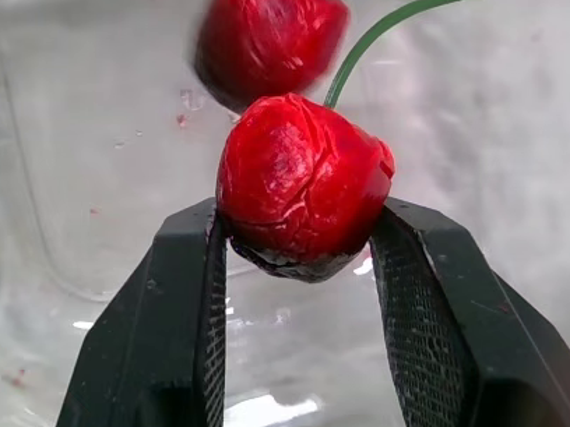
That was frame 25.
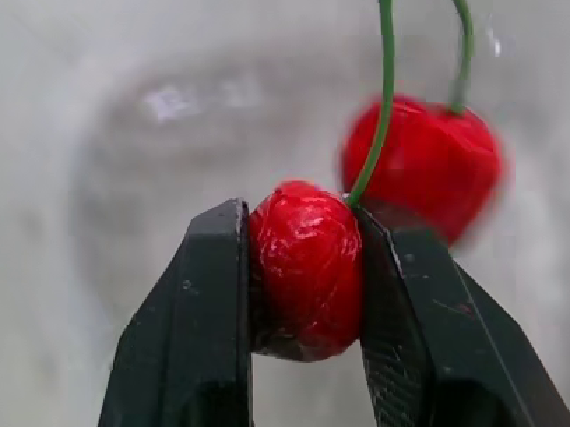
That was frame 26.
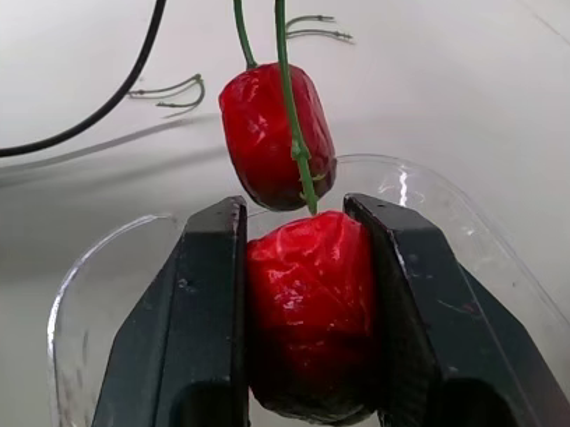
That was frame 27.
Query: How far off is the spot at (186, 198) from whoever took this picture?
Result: Somewhere near 0.295 metres.
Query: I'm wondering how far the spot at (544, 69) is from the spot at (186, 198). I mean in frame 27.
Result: About 0.241 metres.
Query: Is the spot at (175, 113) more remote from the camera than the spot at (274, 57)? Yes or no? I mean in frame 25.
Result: yes
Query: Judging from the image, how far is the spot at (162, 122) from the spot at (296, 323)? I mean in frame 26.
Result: 0.086 metres
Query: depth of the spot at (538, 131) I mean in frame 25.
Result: Its depth is about 0.157 metres.
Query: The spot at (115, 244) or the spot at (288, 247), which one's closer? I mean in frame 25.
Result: The spot at (288, 247).
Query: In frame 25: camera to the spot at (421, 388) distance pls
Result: 0.076 metres from the camera.
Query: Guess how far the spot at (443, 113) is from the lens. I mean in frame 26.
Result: That's 0.100 metres.
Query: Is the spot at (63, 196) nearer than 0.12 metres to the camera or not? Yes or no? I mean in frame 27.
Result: no
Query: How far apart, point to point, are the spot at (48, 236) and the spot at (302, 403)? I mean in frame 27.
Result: The distance is about 0.245 metres.
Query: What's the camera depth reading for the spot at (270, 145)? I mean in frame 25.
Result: 0.084 metres from the camera.
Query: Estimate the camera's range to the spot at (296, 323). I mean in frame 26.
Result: Somewhere near 0.082 metres.
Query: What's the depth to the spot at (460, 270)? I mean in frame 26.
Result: It's roughly 0.072 metres from the lens.
